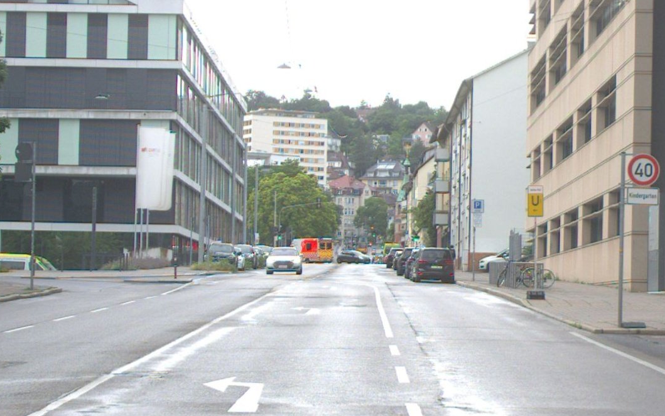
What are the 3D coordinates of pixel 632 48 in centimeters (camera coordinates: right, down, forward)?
(1109, -587, 7974)

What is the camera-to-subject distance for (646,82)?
75.3 meters

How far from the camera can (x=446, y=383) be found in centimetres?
2319

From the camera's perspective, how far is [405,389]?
22.0 metres

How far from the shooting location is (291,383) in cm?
2292

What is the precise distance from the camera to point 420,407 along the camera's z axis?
19.9 m

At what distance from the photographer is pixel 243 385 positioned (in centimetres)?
2260

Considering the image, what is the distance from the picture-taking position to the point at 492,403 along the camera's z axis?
2047 cm

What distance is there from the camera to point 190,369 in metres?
25.2

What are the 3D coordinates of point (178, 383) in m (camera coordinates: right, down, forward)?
(-1.63, 1.84, 22.76)

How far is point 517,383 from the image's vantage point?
23386 mm

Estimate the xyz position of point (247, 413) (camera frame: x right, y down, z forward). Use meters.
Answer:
(-0.76, 1.81, 19.13)
